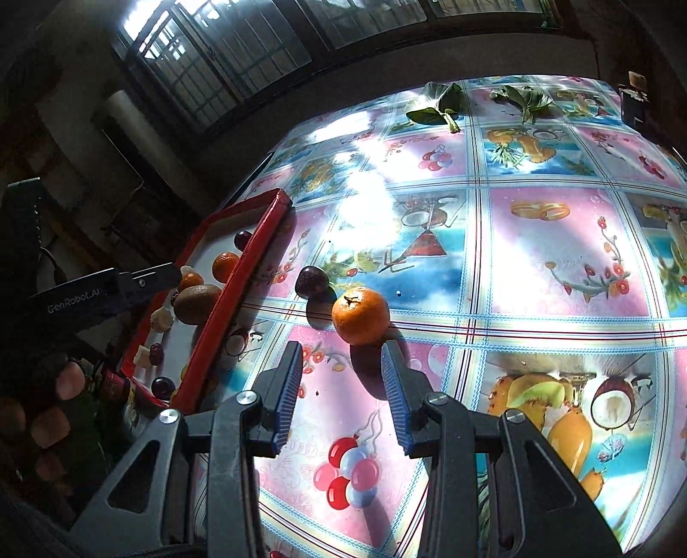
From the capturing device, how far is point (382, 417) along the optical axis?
0.433 ft

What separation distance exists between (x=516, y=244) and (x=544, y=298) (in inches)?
1.84

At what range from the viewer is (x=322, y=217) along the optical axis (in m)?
0.283

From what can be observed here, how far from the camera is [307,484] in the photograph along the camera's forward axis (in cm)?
12.1

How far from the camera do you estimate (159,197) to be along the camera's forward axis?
1.429m

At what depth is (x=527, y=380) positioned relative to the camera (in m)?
0.105

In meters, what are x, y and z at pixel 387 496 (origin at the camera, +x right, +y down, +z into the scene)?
(0.024, 0.109, 0.101)

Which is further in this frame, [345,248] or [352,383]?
[345,248]

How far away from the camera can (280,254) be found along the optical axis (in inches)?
10.88

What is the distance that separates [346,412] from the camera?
0.143 m

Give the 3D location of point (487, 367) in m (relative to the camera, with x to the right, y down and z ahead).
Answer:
(0.079, 0.046, 0.122)

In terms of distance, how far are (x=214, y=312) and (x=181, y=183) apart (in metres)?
1.874

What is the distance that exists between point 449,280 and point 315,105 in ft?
4.604

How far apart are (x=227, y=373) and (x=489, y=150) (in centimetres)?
34.3

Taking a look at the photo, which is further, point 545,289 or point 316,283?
point 316,283

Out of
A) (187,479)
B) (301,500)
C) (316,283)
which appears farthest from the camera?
(316,283)

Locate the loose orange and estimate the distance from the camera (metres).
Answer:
(361, 316), 0.148 metres

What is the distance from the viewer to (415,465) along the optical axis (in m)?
0.107
